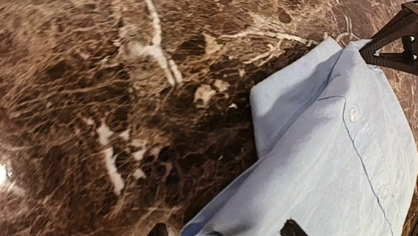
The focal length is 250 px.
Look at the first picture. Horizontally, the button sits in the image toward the right.
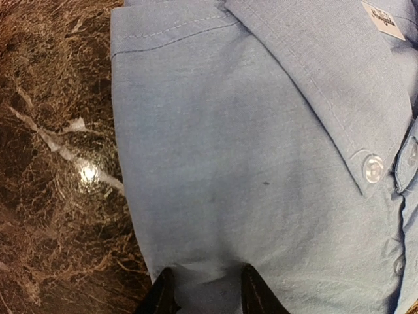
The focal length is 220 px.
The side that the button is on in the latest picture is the right.
